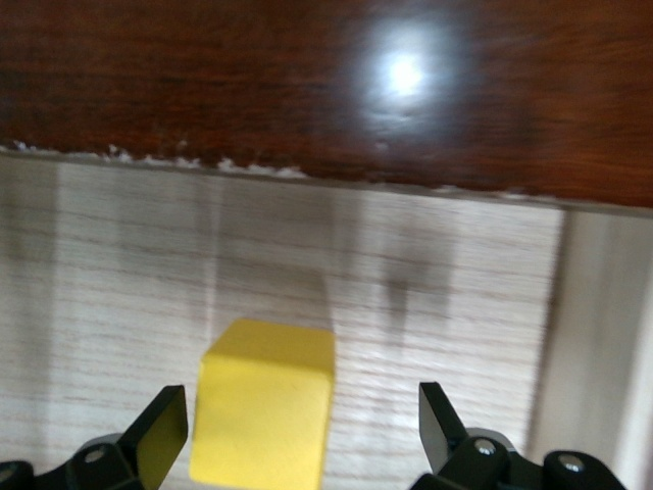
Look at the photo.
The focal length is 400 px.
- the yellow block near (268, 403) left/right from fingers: Left 10 mm
